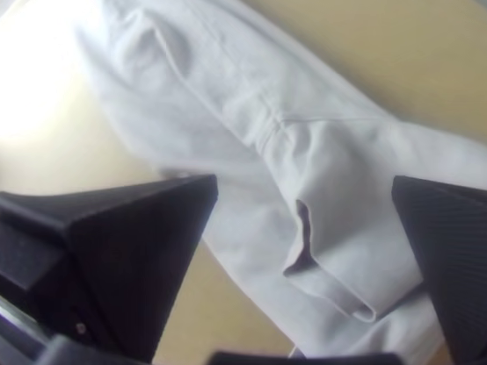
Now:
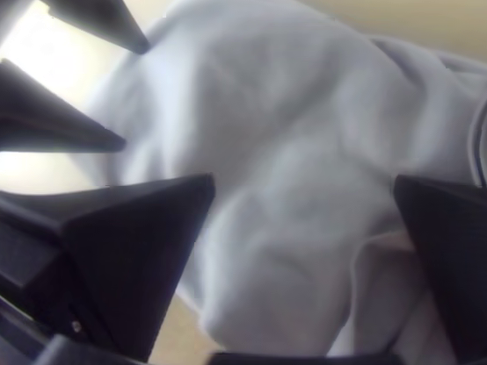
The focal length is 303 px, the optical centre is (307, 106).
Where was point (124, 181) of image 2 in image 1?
hidden
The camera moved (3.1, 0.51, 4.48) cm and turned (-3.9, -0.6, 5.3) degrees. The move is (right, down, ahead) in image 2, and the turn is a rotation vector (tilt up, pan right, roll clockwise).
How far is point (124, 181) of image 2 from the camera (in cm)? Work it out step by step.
In image 1: hidden, so can't triangulate
Depth by eye ≈ 14.5 cm
